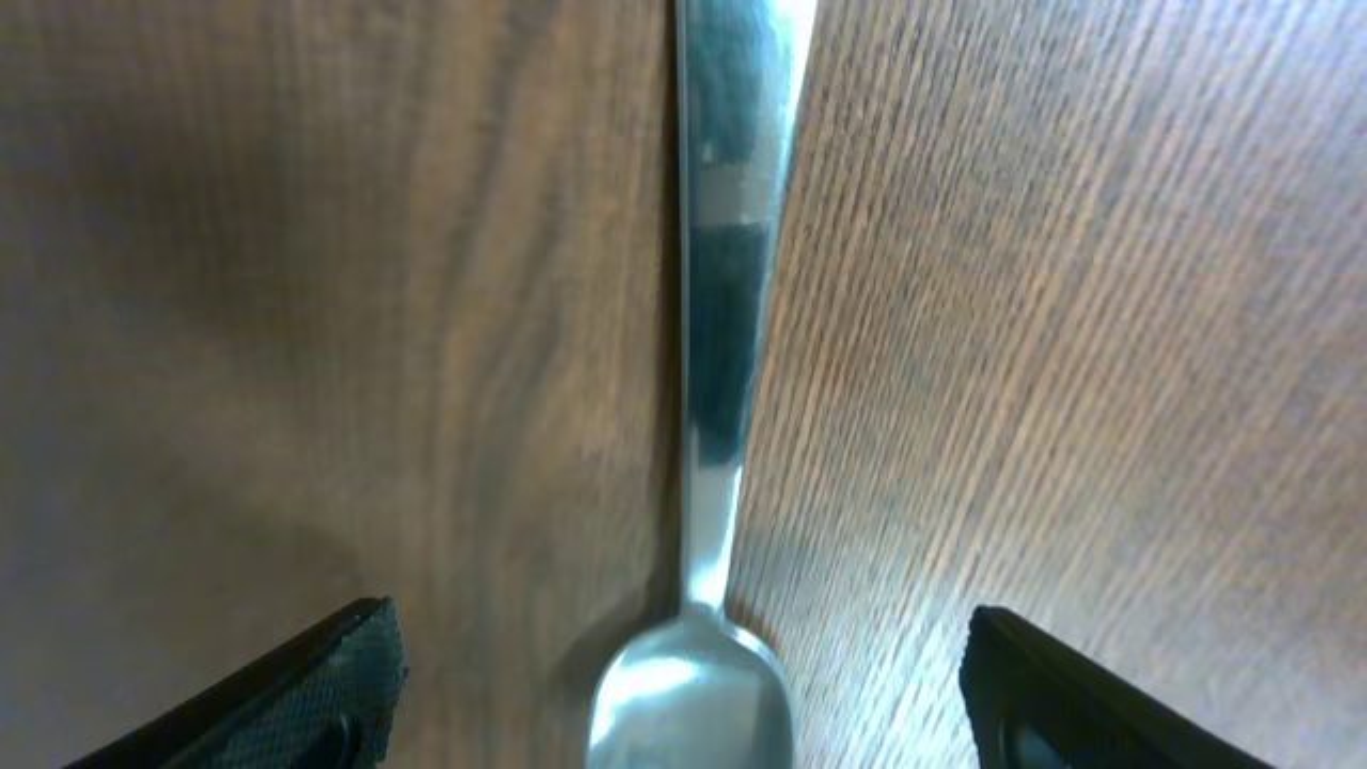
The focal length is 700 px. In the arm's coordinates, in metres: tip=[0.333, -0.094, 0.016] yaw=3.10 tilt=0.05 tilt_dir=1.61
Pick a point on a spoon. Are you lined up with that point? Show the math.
Spoon: at (690, 701)
Going straight down, the gripper lands at: (676, 528)
Offset right in the image ≈ 0.003 m
Offset up in the image ≈ -0.045 m
Image right, in the arm's axes = (cos(yaw), sin(yaw)) = (cos(3.10), sin(3.10)) = (-0.999, 0.042)
Image up, in the arm's axes = (-sin(yaw), cos(yaw)) = (-0.042, -0.999)
Move = offset right × image right + offset up × image up = 0.003 × (-0.999, 0.042) + (-0.045) × (-0.042, -0.999) = (-0.001, 0.045) m
New position = tip + move = (0.333, -0.094) + (-0.001, 0.045) = (0.332, -0.049) m
Length of the move = √((-0.001)² + 0.045²) = 0.045 m
Lined up (within 0.02 m)? 0.045 ≥ 0.02, so no
